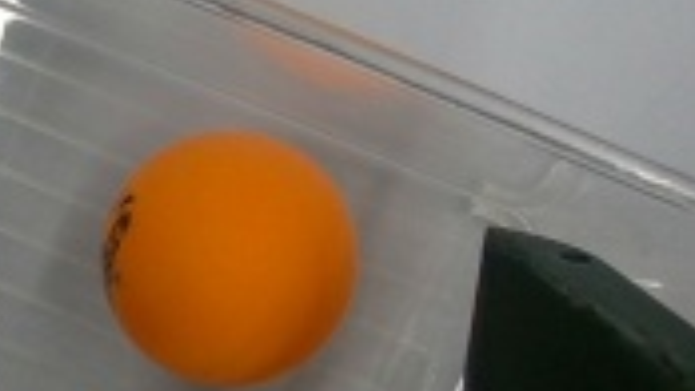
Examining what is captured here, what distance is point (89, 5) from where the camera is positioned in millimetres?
165

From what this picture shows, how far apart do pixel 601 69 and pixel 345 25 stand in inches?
1.87

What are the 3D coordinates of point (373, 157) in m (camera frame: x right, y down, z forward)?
(0.004, -0.007, 0.171)

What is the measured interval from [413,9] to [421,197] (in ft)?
0.12

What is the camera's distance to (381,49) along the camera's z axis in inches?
6.74

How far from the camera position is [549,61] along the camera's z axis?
0.17 metres

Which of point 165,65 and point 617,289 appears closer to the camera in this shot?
point 617,289

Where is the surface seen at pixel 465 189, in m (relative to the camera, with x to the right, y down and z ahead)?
(0.021, -0.001, 0.173)

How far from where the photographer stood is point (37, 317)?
0.17m

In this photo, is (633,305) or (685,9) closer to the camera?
(633,305)

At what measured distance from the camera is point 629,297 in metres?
0.09

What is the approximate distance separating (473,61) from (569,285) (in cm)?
8.8

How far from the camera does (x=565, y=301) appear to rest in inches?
3.55

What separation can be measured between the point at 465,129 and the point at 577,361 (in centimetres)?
9.0

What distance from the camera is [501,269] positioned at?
0.10 m

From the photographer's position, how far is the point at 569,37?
6.86 inches

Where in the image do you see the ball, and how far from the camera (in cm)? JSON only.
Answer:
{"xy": [229, 253], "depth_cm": 13.0}

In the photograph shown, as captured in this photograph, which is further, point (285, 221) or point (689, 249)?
point (689, 249)
